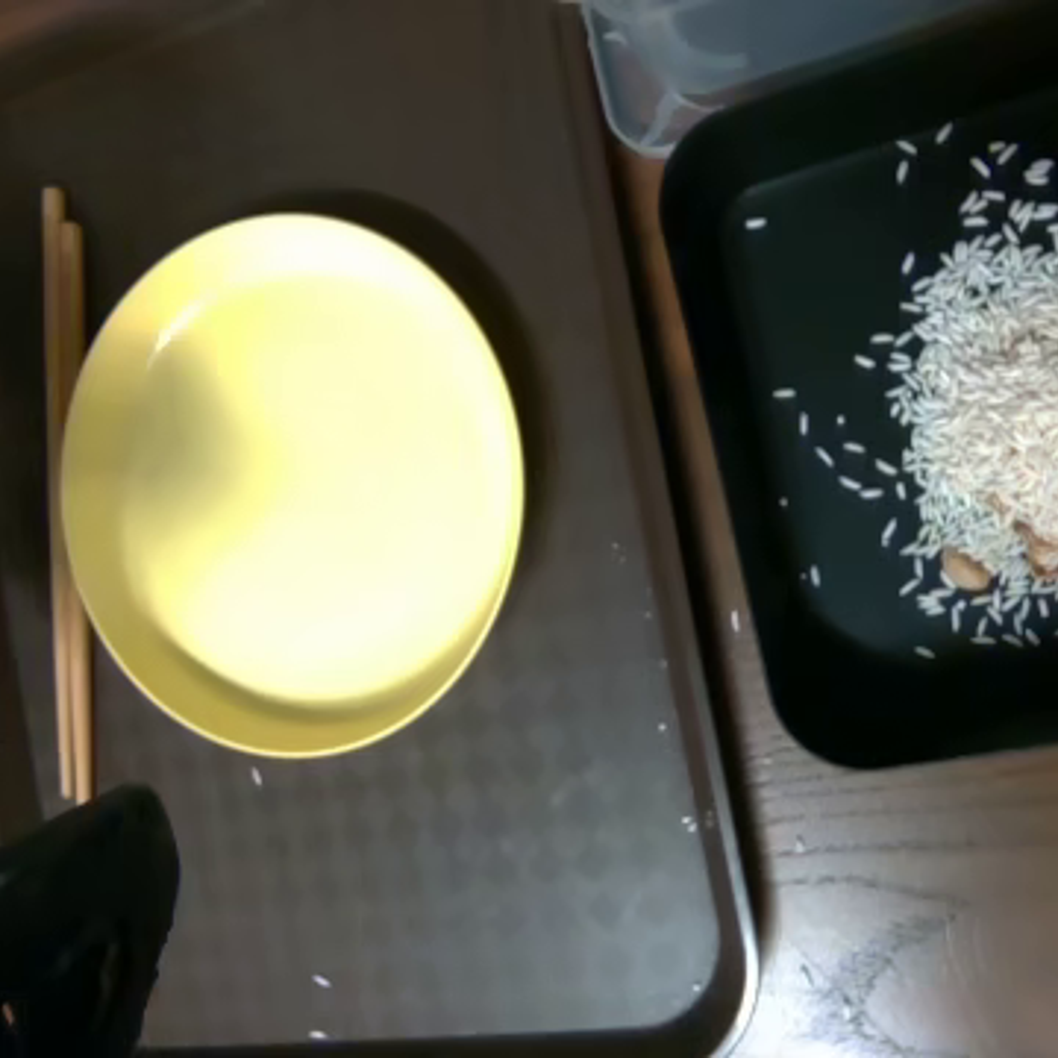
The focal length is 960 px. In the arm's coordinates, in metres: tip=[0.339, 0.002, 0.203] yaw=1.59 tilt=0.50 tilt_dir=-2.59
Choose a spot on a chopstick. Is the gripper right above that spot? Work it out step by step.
Chopstick: pixel (63, 239)
Where the gripper would land: (818, 634)
Offset right in the image ≈ -0.286 m
Offset up in the image ≈ 0.144 m
Image right, in the arm's axes = (cos(yaw), sin(yaw)) = (cos(1.59), sin(1.59)) = (-0.019, 1.000)
Image up, in the arm's axes = (-sin(yaw), cos(yaw)) = (-1.000, -0.019)
Move = offset right · image right + offset up · image up = -0.286 · (-0.019, 1.000) + 0.144 · (-1.000, -0.019) = (-0.139, -0.289) m
New position = tip + move = (0.339, 0.002) + (-0.139, -0.289) = (0.200, -0.287) m
Length of the move = √((-0.139)² + (-0.289)²) = 0.321 m
Lined up (within 0.02 m)? 0.321 ≥ 0.02, so no
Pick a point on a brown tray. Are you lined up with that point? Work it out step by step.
Brown tray: pixel (480, 868)
Where the gripper would land: (818, 634)
Offset right in the image ≈ -0.116 m
Offset up in the image ≈ -0.087 m
Image right, in the arm's axes = (cos(yaw), sin(yaw)) = (cos(1.59), sin(1.59)) = (-0.019, 1.000)
Image up, in the arm's axes = (-sin(yaw), cos(yaw)) = (-1.000, -0.019)
Move = offset right · image right + offset up · image up = -0.116 · (-0.019, 1.000) + (-0.087) · (-1.000, -0.019) = (0.089, -0.114) m
New position = tip + move = (0.339, 0.002) + (0.089, -0.114) = (0.428, -0.112) m
Length of the move = √(0.089² + (-0.114)²) = 0.145 m
Lined up (within 0.02 m)? 0.145 ≥ 0.02, so no
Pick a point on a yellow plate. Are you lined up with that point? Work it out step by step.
Yellow plate: pixel (292, 459)
Where the gripper would land: (818, 634)
Offset right in the image ≈ -0.189 m
Offset up in the image ≈ 0.057 m
Image right, in the arm's axes = (cos(yaw), sin(yaw)) = (cos(1.59), sin(1.59)) = (-0.019, 1.000)
Image up, in the arm's axes = (-sin(yaw), cos(yaw)) = (-1.000, -0.019)
Move = offset right · image right + offset up · image up = -0.189 · (-0.019, 1.000) + 0.057 · (-1.000, -0.019) = (-0.053, -0.190) m
New position = tip + move = (0.339, 0.002) + (-0.053, -0.190) = (0.286, -0.188) m
Length of the move = √((-0.053)² + (-0.190)²) = 0.197 m
Lined up (within 0.02 m)? 0.197 ≥ 0.02, so no
